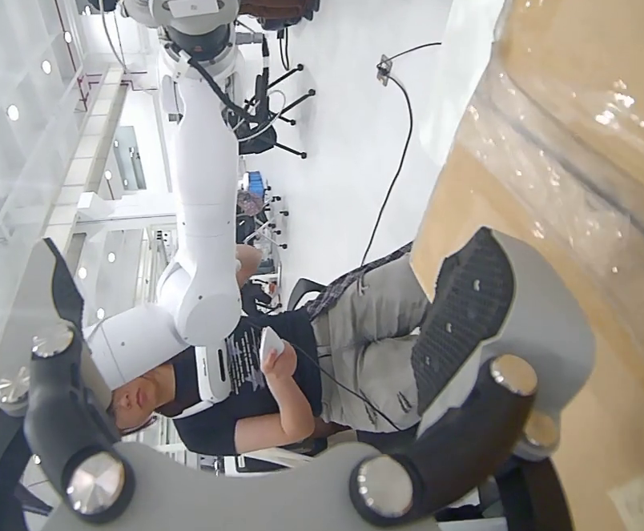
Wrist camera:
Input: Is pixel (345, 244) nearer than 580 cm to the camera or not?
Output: Yep.
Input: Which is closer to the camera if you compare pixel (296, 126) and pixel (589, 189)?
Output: Pixel (589, 189).
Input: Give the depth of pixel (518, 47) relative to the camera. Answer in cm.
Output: Around 14.6 cm.
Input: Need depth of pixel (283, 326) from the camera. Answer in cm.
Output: Around 104.4 cm.
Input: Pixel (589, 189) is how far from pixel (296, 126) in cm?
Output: Around 343.2 cm.
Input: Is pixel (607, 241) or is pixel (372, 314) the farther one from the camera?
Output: Pixel (372, 314).
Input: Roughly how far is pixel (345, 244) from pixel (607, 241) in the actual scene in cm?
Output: Around 242.6 cm.
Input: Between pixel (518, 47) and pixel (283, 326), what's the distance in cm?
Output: Around 95.0 cm.
